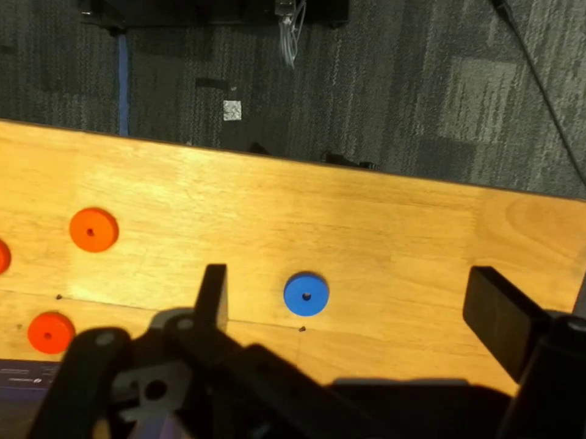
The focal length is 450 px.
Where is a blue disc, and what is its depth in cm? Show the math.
Location: (304, 287)
Endpoints: (284, 294), (328, 294)
Apparent span = 328 - 284 = 44 px
Physical span ≈ 3.7 cm
Distance from the camera = focal length * physical span / apparent span = 450 * 3.7 / 44 = 37.8 cm
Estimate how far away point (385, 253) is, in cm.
37.5
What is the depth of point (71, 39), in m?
1.152
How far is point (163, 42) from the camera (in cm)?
115.3
